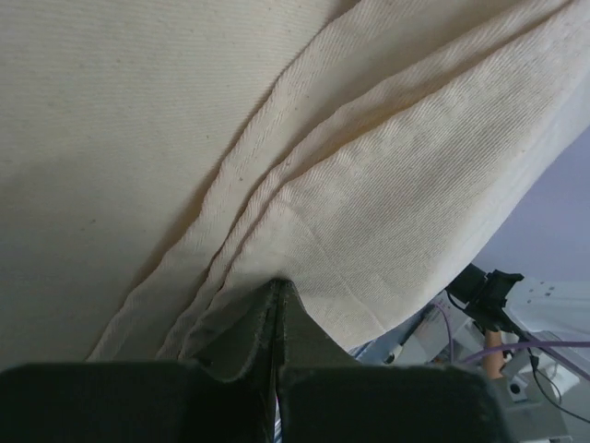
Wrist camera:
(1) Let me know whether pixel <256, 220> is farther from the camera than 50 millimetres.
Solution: yes
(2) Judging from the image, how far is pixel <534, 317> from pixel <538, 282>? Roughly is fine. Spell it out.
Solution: fifty-one millimetres
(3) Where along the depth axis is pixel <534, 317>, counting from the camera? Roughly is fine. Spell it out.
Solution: four hundred seventy-five millimetres
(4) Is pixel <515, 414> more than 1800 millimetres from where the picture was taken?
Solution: no
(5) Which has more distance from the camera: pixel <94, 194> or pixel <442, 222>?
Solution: pixel <442, 222>
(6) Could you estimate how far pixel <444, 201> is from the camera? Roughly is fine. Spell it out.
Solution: one hundred ten millimetres
